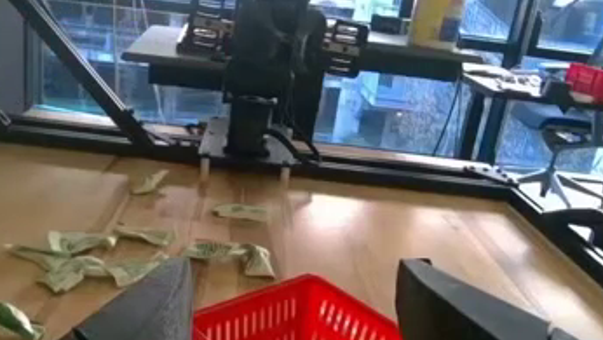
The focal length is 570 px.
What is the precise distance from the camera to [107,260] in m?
0.48

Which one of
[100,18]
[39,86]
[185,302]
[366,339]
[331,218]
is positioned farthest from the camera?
[100,18]

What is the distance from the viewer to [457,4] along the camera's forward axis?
1267 millimetres

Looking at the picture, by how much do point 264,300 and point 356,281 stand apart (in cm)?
17.8

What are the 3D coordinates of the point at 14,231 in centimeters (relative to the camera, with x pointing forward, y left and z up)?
(49.8, 26.4, -5.6)

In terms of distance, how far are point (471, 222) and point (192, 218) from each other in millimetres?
344

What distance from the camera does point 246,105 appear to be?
0.74 meters

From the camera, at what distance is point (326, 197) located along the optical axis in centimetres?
71.3

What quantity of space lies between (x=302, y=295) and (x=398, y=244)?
24.9 cm

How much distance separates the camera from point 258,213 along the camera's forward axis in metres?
0.63

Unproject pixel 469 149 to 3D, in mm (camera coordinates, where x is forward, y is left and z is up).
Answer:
(2918, -831, 103)

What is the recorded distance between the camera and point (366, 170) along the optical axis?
795 millimetres

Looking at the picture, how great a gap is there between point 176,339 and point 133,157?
68.6cm

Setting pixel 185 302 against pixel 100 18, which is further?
pixel 100 18

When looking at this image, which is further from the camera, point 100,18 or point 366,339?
point 100,18

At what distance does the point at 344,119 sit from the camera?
3.38m

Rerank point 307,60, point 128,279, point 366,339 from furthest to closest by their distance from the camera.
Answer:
point 307,60
point 128,279
point 366,339

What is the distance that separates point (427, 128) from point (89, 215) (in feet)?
9.69

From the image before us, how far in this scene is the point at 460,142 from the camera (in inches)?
115.19

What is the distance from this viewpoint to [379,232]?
2.084 ft

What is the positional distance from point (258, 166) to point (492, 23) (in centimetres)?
329.3

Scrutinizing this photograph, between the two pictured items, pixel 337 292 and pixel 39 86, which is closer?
pixel 337 292

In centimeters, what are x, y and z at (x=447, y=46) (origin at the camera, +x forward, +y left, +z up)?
(129.9, -32.0, 27.4)
